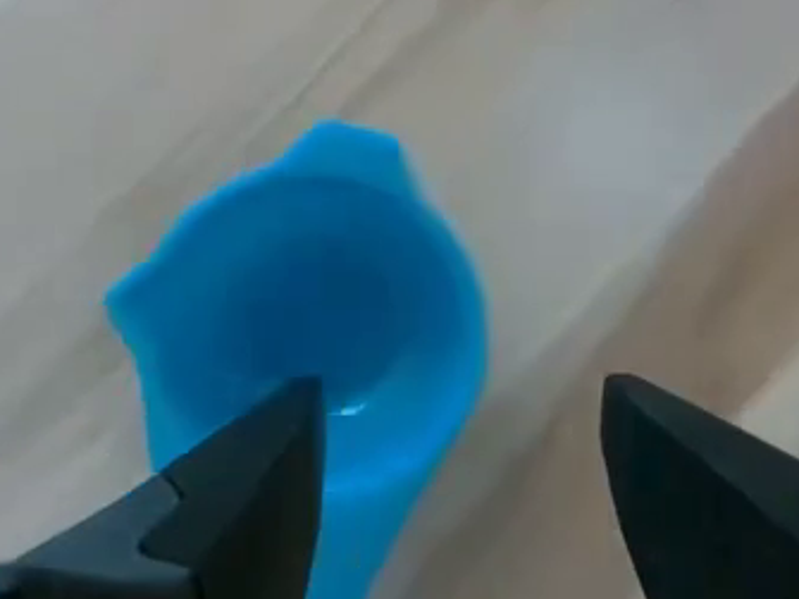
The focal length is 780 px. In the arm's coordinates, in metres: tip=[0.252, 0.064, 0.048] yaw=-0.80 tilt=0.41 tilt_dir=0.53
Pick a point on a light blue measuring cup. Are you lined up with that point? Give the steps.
Light blue measuring cup: pixel (316, 320)
Where the gripper would land: (438, 388)
Gap right in the image ≈ -0.023 m
Gap up in the image ≈ 0.012 m
Image right, in the arm's axes = (cos(yaw), sin(yaw)) = (cos(-0.80), sin(-0.80)) = (0.697, -0.717)
Image up, in the arm's axes = (-sin(yaw), cos(yaw)) = (0.717, 0.697)
Move = gap right × image right + gap up × image up = -0.023 × (0.697, -0.717) + 0.012 × (0.717, 0.697) = (-0.007, 0.025) m
New position = tip + move = (0.252, 0.064) + (-0.007, 0.025) = (0.245, 0.089) m
Length of the move = √((-0.007)² + 0.025²) = 0.026 m
Lined up (within 0.02 m)? 0.026 ≥ 0.02, so no
